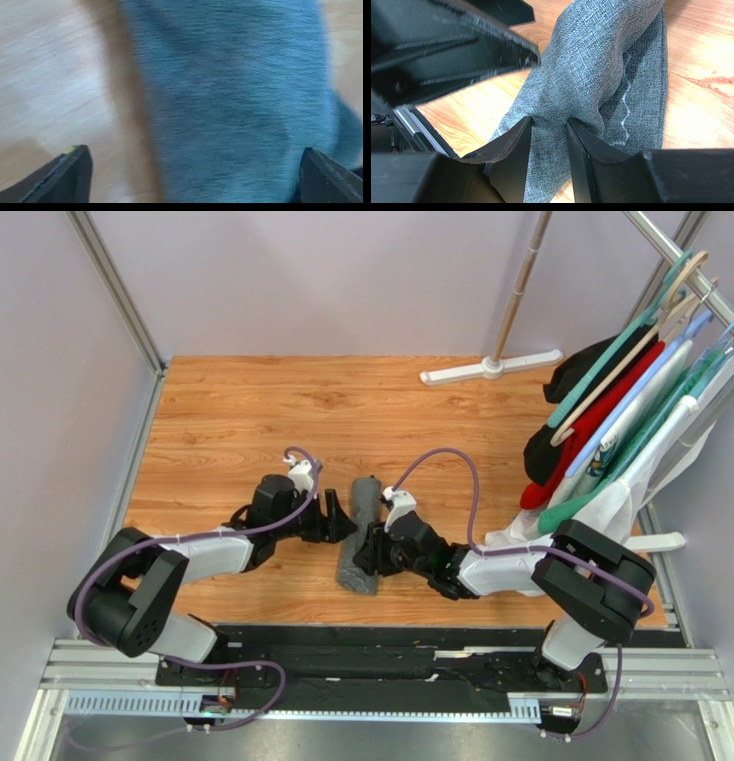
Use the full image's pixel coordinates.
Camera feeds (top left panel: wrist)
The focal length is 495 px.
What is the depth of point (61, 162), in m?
0.130
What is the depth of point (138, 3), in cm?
17.3
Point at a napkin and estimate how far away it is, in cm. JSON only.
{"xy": [217, 51], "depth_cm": 17.8}
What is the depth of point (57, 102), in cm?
16.6
